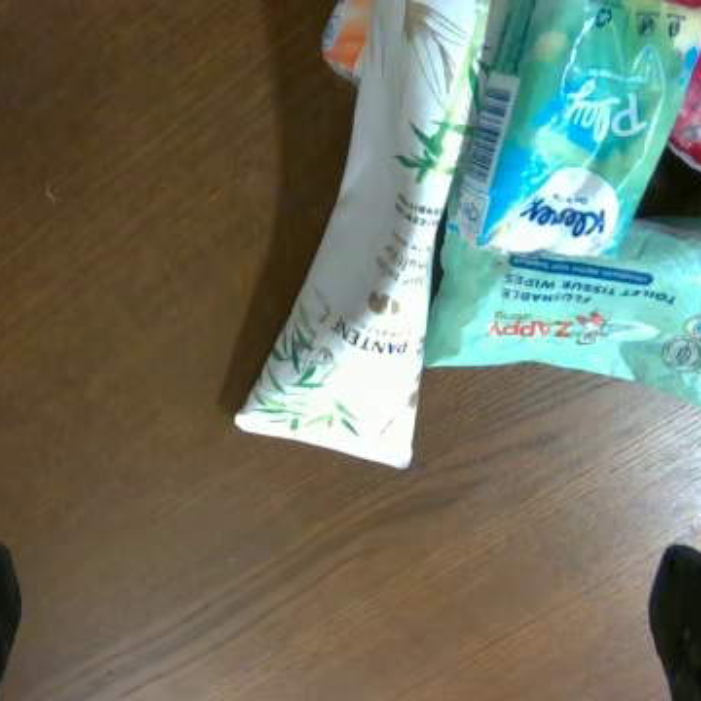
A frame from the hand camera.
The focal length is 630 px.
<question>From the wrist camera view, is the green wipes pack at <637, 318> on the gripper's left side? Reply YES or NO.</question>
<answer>NO</answer>
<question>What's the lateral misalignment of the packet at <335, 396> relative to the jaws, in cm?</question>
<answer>right: 0.2 centimeters</answer>
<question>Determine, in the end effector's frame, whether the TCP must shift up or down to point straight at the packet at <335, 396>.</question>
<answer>down</answer>
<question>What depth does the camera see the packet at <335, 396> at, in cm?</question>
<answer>24.4 centimeters</answer>
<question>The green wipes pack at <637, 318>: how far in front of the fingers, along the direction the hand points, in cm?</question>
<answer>14.5 centimeters</answer>
